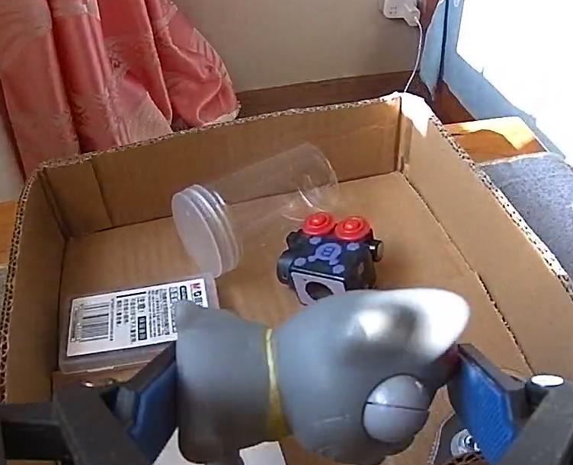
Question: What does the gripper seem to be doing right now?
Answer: It seems to be holding a grey object over the box, either putting it in or taking it out.

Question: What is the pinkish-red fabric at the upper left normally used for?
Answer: It looks like a curtain, which is normally used to cover a window and block light.

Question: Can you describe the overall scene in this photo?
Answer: An open cardboard box sits in a room, holding a clear plastic container, a small dark blue gadget with red buttons and a flat case with a printed label. A grey object with a rounded body is held in front of the camera over the box. Pinkish-red curtains hang behind the box on the left, and bright light comes in on the right.

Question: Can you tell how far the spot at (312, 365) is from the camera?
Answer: 12.5 centimeters.

